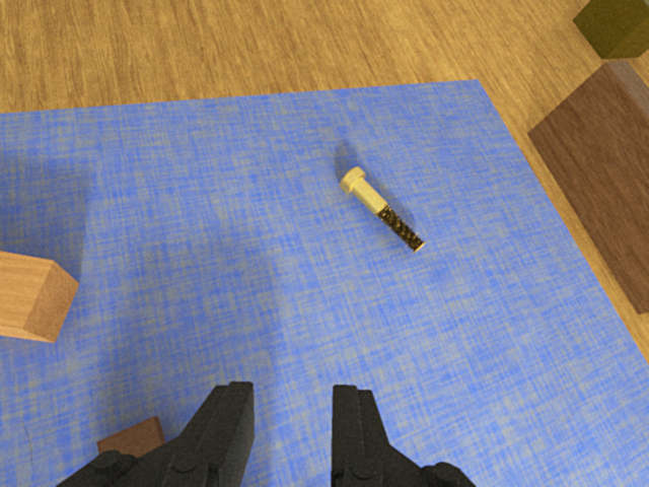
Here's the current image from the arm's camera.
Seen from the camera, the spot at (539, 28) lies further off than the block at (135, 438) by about one hundred eighty-four centimetres.
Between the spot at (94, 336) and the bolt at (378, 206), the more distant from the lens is the bolt at (378, 206).
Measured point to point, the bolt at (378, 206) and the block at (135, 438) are twenty-four centimetres apart.
